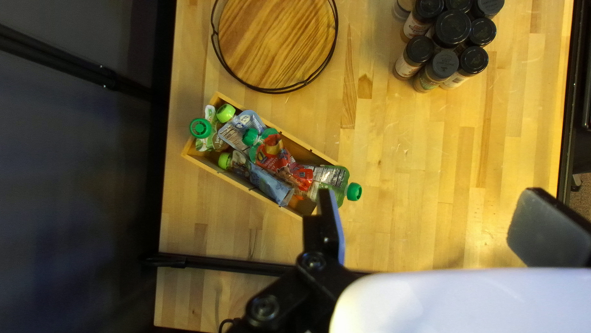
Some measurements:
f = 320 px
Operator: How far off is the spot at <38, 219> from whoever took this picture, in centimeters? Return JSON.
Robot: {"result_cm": 55.9}
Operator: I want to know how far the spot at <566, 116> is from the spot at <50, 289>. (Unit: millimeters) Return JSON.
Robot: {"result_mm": 1002}
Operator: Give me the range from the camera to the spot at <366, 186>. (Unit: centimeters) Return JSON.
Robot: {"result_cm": 63.8}
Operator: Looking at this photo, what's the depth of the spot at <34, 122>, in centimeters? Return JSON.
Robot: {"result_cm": 54.9}
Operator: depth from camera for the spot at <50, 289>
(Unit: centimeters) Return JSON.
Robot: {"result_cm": 58.5}
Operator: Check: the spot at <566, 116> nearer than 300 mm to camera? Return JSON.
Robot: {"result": false}
